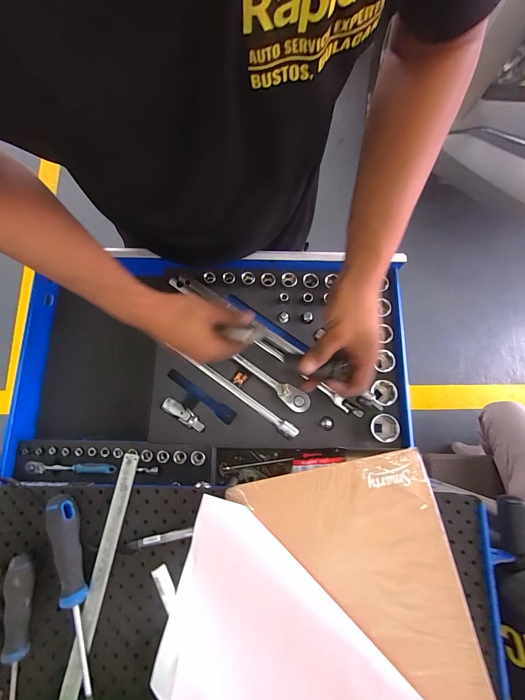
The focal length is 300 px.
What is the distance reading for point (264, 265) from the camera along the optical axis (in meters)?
0.49

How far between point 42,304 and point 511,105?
1294 mm

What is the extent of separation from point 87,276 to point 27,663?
0.42 metres

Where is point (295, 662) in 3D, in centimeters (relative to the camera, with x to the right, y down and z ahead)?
(3.3, 32.2, 30.3)

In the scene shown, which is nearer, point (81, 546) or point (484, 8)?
point (484, 8)

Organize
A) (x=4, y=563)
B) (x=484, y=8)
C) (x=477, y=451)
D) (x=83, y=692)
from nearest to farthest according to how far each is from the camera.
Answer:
(x=484, y=8) → (x=83, y=692) → (x=4, y=563) → (x=477, y=451)

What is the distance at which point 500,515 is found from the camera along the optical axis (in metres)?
0.40

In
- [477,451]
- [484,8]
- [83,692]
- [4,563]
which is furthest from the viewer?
[477,451]

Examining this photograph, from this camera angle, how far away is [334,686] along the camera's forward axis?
0.986 ft

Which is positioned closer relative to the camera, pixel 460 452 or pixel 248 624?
pixel 248 624

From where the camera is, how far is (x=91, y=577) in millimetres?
331

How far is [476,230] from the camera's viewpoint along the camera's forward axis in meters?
1.39

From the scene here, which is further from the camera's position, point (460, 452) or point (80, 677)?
point (460, 452)

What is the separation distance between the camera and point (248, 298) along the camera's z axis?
50.7 centimetres

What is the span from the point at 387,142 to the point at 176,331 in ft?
0.99

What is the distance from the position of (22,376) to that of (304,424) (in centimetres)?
43.5

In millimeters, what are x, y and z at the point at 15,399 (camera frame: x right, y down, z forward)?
(-366, 76, 451)

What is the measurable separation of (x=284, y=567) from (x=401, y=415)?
0.871 ft

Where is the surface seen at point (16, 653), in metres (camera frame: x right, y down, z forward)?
(-0.256, 0.317, 0.310)

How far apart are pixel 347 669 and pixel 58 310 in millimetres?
647

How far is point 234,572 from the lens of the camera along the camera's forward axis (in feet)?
1.08

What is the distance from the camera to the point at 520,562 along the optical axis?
0.37 m

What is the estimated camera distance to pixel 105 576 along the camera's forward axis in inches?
13.04
